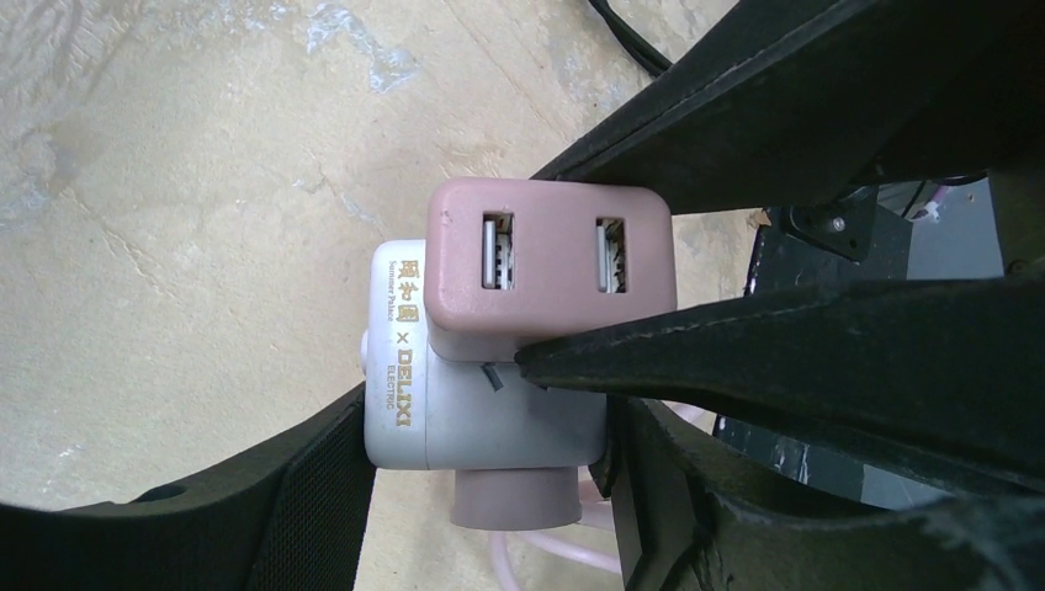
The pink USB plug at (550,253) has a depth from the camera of 8.3 centimetres.
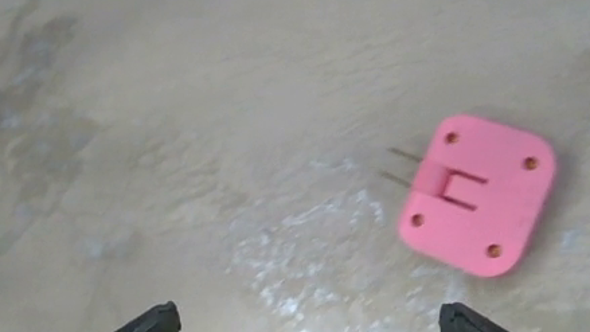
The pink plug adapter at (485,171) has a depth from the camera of 25.3 centimetres.
